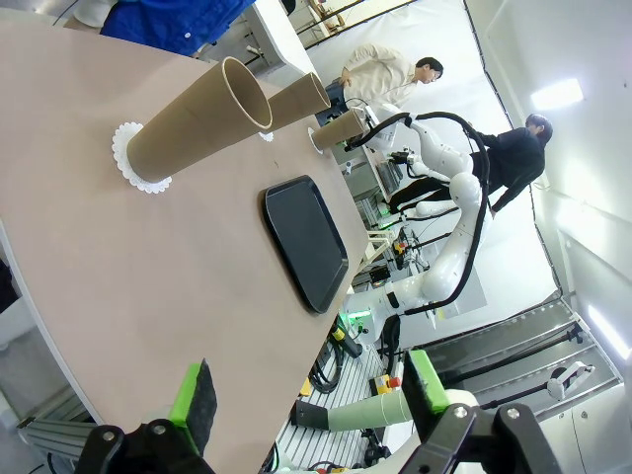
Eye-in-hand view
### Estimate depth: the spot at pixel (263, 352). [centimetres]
~48.6 cm

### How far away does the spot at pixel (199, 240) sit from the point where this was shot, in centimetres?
~44.8 cm

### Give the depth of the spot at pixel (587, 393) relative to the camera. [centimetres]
~241.7 cm

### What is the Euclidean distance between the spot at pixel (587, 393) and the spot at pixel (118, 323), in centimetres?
~371.2 cm

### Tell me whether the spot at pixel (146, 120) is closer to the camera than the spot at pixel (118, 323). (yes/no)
No

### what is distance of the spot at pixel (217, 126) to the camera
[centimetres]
~32.7 cm

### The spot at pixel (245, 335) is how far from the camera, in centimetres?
~46.4 cm

